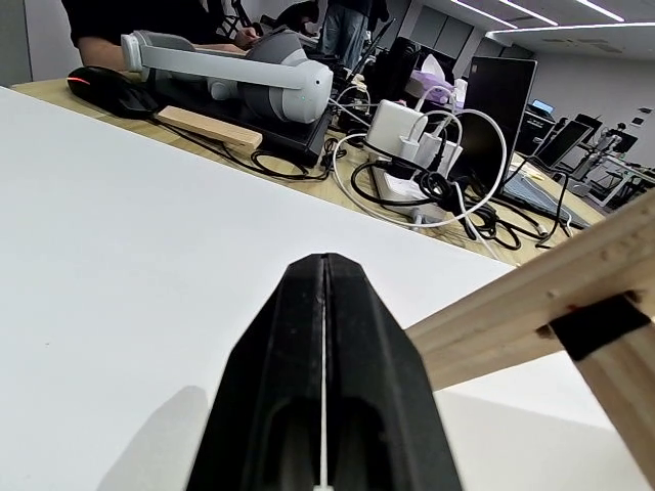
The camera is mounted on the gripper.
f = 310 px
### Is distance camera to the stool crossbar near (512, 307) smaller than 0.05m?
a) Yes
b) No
b

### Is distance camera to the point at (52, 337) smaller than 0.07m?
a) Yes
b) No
b

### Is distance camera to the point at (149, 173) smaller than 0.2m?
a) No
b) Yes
a

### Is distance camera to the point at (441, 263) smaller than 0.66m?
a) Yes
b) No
a

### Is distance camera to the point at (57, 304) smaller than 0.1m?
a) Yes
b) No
b

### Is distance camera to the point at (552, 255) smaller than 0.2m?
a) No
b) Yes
b

